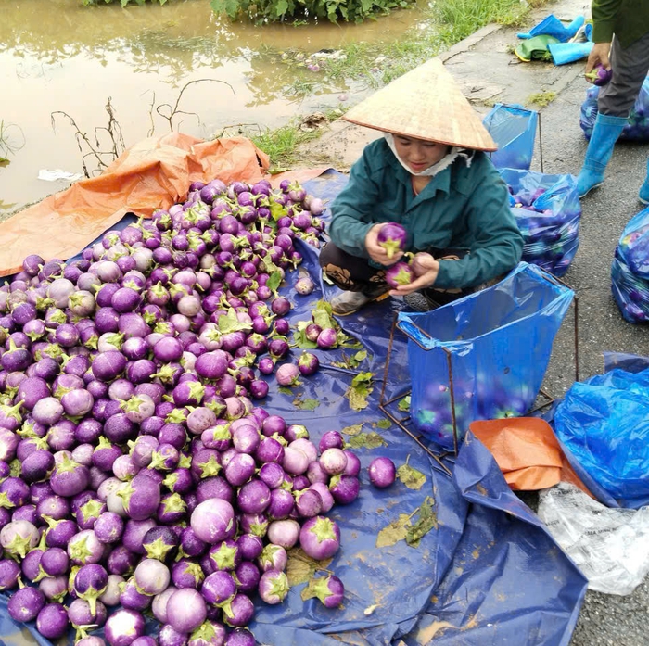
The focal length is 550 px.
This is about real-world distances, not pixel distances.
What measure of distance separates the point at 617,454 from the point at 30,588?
2.03m

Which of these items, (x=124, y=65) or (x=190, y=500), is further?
(x=124, y=65)

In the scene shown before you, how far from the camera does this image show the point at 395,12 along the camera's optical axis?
8.83 metres

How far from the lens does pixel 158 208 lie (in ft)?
12.2

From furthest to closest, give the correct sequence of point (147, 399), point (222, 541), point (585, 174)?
point (585, 174)
point (147, 399)
point (222, 541)

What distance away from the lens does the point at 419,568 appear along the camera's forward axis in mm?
1875

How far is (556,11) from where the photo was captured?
25.9ft

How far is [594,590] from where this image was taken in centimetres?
181

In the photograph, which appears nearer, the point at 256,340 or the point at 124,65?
the point at 256,340

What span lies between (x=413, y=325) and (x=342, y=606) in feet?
3.19

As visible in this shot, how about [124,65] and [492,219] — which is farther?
[124,65]

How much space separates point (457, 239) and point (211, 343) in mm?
1233

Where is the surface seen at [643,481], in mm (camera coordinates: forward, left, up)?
(1889, -1103, -548)

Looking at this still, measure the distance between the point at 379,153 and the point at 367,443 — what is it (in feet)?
4.06

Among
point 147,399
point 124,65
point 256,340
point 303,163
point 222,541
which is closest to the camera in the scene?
point 222,541

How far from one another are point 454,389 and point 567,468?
50cm

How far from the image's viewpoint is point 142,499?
1758 mm

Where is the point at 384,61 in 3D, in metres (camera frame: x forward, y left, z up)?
(6.97, -0.76, 3.33)

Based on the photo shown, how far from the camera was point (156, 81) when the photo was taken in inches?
266

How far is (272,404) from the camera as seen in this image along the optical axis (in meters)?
2.54

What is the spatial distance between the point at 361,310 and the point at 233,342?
0.75 m

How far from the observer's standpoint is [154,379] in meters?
2.26

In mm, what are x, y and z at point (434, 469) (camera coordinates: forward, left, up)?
(2193, -441, -588)
